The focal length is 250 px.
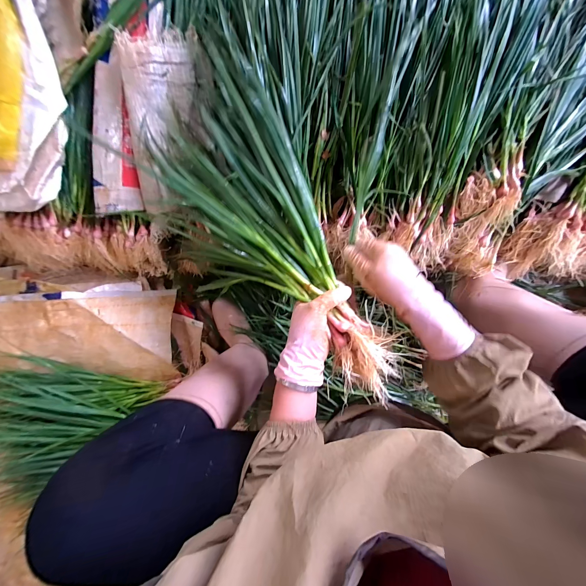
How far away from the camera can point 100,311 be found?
61.0 cm

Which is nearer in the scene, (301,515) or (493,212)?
(301,515)

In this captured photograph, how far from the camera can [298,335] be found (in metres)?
0.336

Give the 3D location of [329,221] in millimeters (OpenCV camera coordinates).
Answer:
(75, -145, 512)

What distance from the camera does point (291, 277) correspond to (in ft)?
1.232

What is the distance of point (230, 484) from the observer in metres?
0.314

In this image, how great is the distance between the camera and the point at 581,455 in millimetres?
229

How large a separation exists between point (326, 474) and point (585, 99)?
30.60 inches

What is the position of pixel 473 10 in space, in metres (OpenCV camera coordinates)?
(0.284, -0.443, 0.397)

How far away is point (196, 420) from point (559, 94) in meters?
0.824

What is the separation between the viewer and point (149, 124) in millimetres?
473

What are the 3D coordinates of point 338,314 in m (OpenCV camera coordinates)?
(0.064, 0.030, 0.357)

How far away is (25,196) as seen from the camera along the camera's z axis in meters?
0.470

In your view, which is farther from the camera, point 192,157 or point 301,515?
point 192,157

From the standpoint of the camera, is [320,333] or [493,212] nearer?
[320,333]

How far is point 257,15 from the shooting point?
402mm

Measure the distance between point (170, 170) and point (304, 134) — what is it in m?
0.241

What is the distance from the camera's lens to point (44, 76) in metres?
0.486

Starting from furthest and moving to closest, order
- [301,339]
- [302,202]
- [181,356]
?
[181,356] > [302,202] > [301,339]

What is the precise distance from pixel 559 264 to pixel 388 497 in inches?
26.52

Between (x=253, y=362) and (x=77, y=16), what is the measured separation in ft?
2.535

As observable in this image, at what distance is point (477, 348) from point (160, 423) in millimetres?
413

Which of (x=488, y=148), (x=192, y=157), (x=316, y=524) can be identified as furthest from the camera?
(x=488, y=148)
